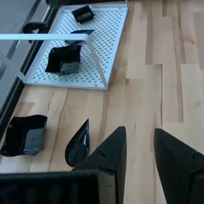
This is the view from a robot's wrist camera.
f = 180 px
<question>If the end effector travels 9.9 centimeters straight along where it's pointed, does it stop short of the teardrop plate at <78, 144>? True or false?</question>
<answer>True</answer>
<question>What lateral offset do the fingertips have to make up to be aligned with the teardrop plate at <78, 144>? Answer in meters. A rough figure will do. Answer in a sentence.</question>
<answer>Measured left/right from the fingertips, the teardrop plate at <78, 144> sits 0.10 meters to the left.</answer>
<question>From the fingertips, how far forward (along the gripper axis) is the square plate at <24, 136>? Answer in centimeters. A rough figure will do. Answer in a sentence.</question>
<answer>The forward distance from the fingertips along the gripper's pointing direction to the square plate at <24, 136> is 26 centimeters.</answer>
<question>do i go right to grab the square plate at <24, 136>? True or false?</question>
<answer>False</answer>
